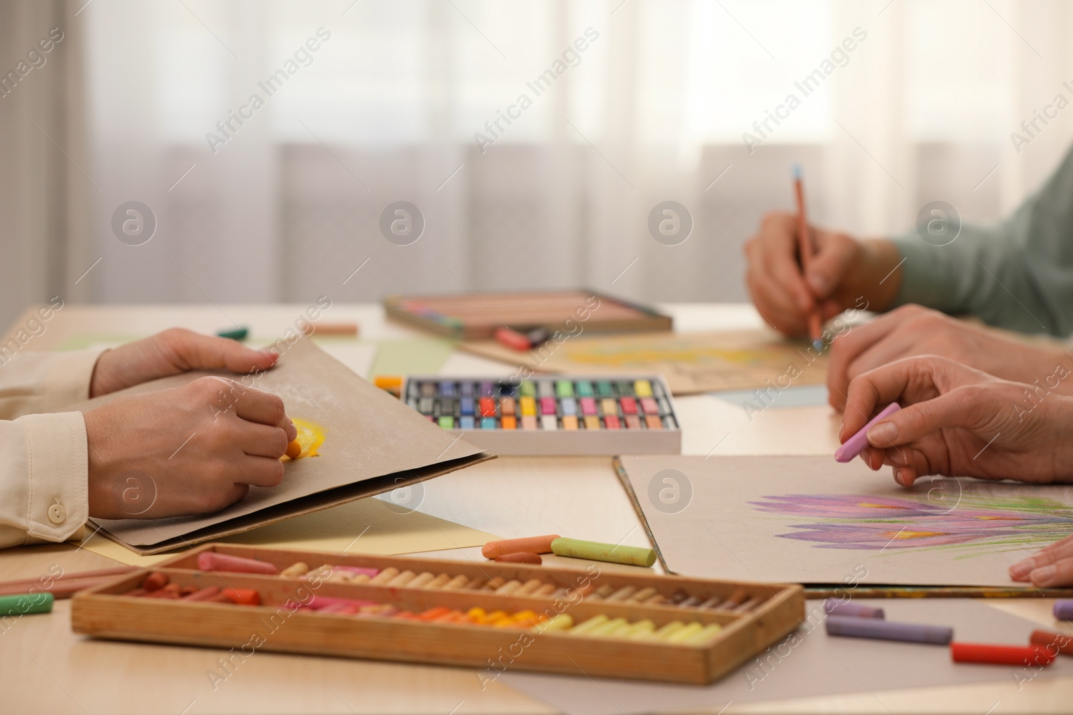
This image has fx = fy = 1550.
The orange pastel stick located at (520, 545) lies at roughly 90.1 centimetres from the camera.
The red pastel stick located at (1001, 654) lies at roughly 77.1 centimetres from the camera.
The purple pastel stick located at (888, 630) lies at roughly 79.7 centimetres from the camera.
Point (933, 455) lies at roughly 105.0 centimetres from the camera.
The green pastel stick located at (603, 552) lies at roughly 88.9 centimetres from the camera.
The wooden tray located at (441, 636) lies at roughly 76.2 centimetres from the camera.
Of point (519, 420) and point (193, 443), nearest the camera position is point (193, 443).
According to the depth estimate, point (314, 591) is 81.0 centimetres from the camera.
